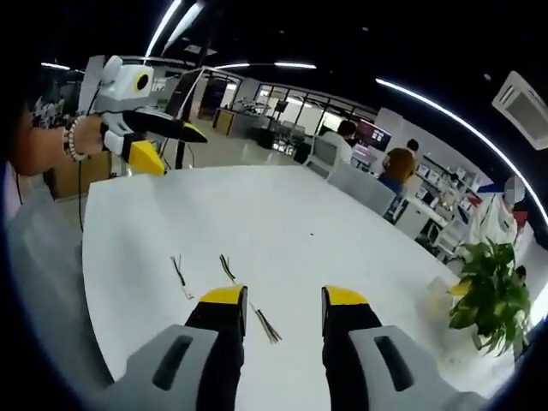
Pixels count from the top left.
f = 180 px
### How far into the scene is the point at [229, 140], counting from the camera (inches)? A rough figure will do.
around 170 inches

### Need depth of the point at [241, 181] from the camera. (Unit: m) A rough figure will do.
around 0.71 meters

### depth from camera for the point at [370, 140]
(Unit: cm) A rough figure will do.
around 276 centimeters

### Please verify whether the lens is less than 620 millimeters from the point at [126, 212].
yes

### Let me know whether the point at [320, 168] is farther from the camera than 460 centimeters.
no

